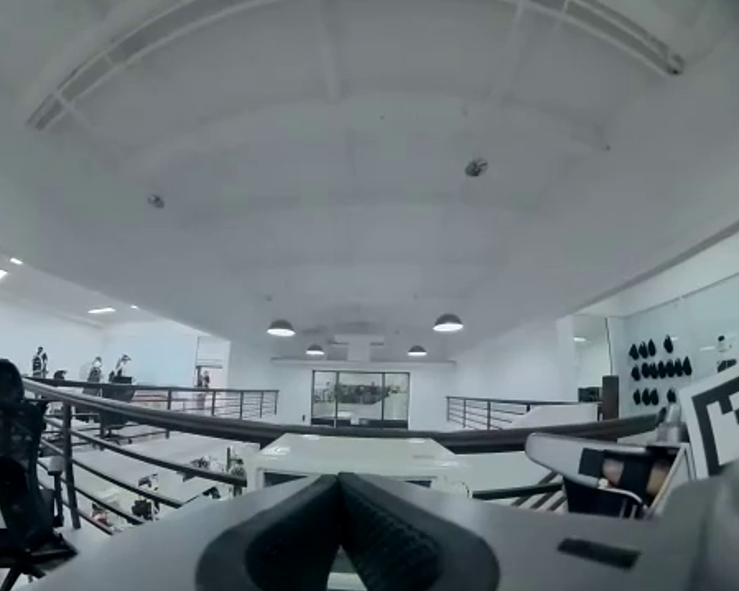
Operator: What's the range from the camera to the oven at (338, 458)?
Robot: About 1.3 feet.
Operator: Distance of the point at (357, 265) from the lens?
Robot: About 14.4 feet.
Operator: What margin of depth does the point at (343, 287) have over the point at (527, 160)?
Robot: About 7.7 feet.
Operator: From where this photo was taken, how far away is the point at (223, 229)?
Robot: About 10.9 feet.
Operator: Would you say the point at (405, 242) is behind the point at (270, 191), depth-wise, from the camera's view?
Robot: Yes.
